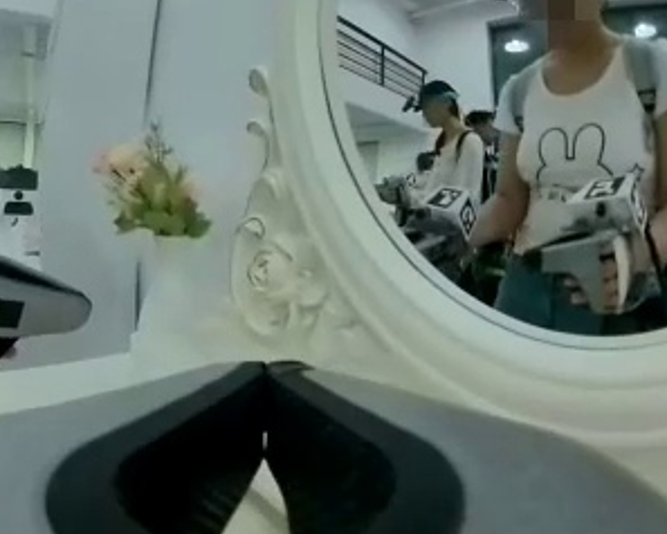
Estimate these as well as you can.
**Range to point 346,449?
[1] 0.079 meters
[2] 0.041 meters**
[1] 0.079 meters

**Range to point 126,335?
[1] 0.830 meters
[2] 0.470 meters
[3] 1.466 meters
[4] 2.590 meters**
[1] 0.830 meters

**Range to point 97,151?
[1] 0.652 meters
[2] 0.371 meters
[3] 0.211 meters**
[1] 0.652 meters

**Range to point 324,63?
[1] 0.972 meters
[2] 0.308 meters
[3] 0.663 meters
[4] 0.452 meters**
[2] 0.308 meters

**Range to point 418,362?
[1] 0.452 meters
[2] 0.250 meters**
[2] 0.250 meters

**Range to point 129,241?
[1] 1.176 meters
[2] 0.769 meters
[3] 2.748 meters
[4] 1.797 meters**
[2] 0.769 meters

